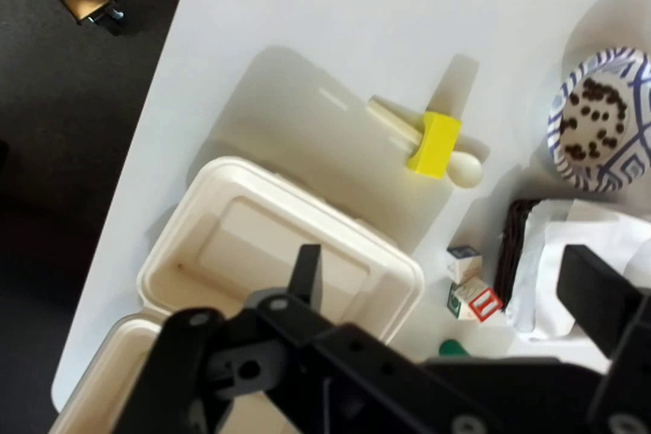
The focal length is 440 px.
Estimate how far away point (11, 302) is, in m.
0.662
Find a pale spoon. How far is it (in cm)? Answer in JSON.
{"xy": [464, 170], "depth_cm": 46.8}
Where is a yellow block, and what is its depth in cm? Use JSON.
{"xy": [436, 145], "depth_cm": 42.5}
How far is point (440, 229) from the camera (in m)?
0.485
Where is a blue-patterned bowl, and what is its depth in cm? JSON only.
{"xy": [648, 114], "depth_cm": 49.0}
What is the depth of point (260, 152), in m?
0.417
